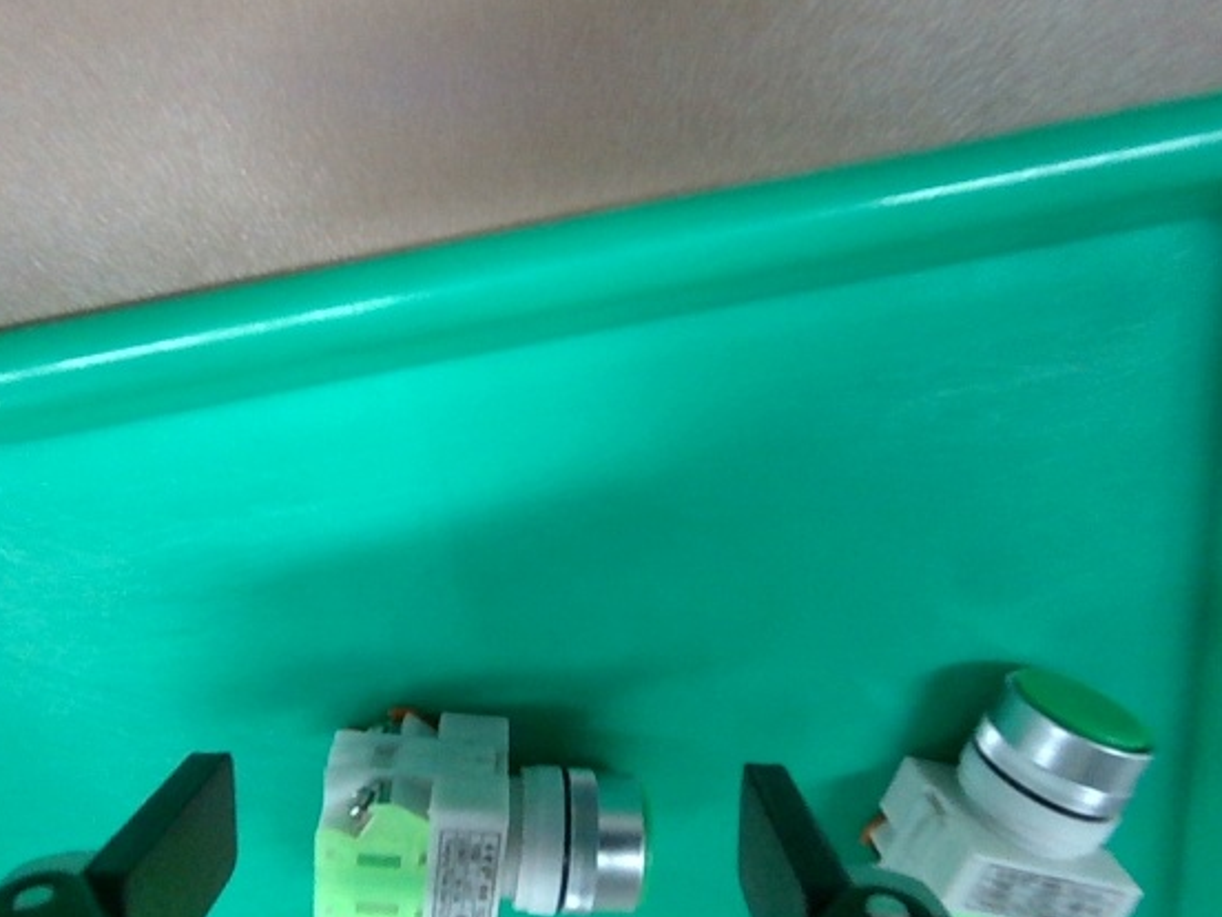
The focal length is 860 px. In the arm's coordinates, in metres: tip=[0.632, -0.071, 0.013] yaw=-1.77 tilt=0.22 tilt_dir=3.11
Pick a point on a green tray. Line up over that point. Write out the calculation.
Green tray: pixel (709, 483)
Going straight down, the gripper lands at: (488, 812)
Error right in the picture ≈ 0.044 m
Error up in the picture ≈ 0.060 m
Picture right, in the arm's axes = (cos(yaw), sin(yaw)) = (cos(-1.77), sin(-1.77)) = (-0.198, -0.980)
Picture up, in the arm's axes = (-sin(yaw), cos(yaw)) = (0.980, -0.198)
Move = error right × picture right + error up × picture up = 0.044 × (-0.198, -0.980) + 0.060 × (0.980, -0.198) = (0.050, -0.055) m
Target = tip + move = (0.632, -0.071) + (0.050, -0.055) = (0.682, -0.126) m
Distance to move = √(0.050² + (-0.055)²) = 0.074 m
Already lined up (within 0.02 m)? 0.074 ≥ 0.02, so no
